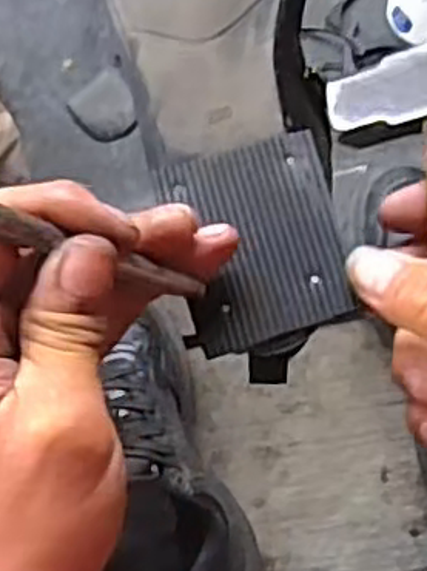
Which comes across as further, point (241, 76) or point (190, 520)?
point (190, 520)

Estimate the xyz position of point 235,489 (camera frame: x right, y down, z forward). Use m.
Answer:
(0.016, 0.152, 0.712)

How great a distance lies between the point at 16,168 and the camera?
0.712m

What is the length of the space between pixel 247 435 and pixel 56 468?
18.24 inches

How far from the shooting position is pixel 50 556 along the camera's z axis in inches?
10.54

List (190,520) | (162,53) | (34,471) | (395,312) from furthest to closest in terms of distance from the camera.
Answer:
(190,520) → (162,53) → (395,312) → (34,471)

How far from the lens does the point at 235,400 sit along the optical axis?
0.720 metres

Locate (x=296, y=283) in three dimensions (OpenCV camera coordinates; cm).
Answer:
(2.9, -0.1, 33.2)

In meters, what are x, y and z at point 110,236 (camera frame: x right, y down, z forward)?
(-0.030, -0.014, 0.284)

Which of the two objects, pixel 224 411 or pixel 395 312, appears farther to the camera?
pixel 224 411

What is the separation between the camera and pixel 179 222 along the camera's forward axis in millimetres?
303

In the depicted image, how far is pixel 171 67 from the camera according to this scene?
36.3 cm

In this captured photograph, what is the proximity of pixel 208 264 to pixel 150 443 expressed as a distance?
0.329 m

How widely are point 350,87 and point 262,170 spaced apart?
0.161ft

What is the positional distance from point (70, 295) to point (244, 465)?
458 millimetres

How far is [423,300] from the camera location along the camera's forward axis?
299mm

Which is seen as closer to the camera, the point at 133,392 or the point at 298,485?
the point at 133,392

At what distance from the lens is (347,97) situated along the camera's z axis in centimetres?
35.8

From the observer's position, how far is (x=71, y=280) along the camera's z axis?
278 mm

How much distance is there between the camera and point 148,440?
623mm

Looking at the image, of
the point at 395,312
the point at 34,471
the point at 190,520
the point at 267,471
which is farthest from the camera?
the point at 267,471

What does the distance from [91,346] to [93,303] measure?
1.3cm

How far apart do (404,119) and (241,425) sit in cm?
40.8
